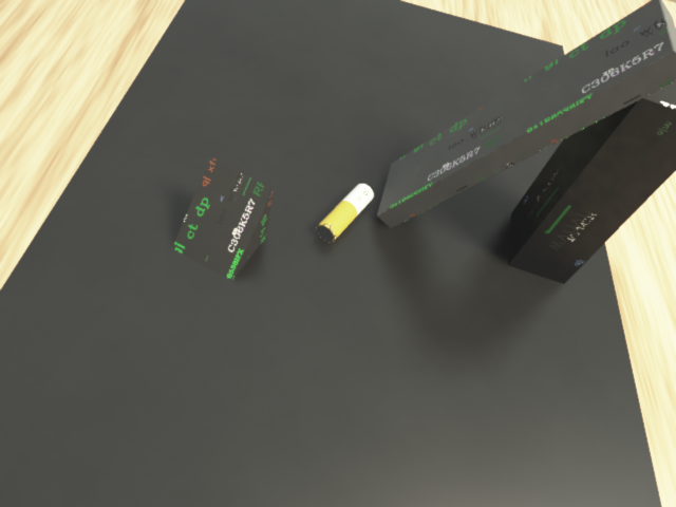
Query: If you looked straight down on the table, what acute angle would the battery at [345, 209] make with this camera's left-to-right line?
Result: About 57 deg
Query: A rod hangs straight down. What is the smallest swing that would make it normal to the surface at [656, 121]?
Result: About 90 deg
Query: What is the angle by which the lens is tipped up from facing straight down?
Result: About 38 deg
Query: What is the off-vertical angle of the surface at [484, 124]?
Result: About 31 deg
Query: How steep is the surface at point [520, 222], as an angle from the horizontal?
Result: About 90 deg
